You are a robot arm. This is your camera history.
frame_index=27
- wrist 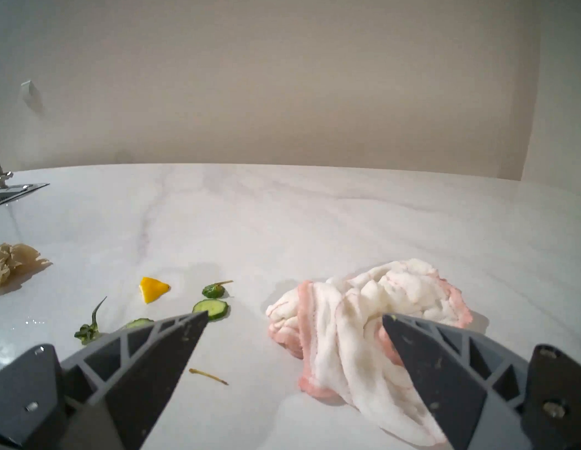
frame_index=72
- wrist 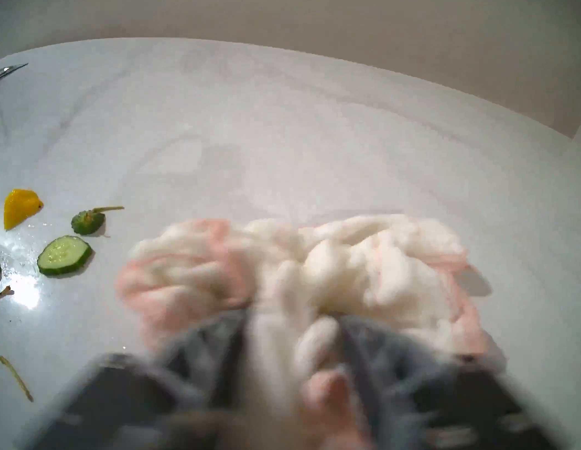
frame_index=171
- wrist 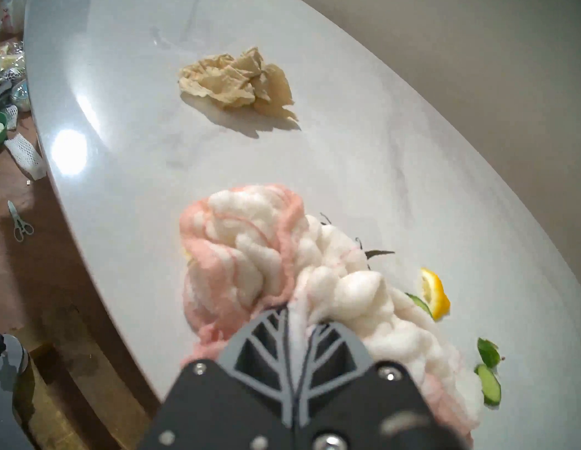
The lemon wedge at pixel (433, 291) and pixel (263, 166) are 14.5 cm apart.
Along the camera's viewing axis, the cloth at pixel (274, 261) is 10.0 cm out.
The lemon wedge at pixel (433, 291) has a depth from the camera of 17.6 cm.
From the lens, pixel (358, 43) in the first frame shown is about 85.9 cm away.
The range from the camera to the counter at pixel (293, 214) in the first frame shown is 45.1 cm.
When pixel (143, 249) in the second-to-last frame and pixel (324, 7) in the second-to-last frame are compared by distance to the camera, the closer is pixel (143, 249) in the second-to-last frame.
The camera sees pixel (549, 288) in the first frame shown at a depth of 24.2 cm.
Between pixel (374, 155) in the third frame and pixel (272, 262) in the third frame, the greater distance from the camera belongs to pixel (374, 155) in the third frame.
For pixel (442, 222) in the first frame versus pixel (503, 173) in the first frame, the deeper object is pixel (503, 173) in the first frame.
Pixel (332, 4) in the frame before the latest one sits 69.6 cm from the camera.
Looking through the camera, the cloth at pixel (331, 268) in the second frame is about 11.0 cm away.
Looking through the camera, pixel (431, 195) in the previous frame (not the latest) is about 21.7 cm away.
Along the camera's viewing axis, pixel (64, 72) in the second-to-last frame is 43.6 cm out.
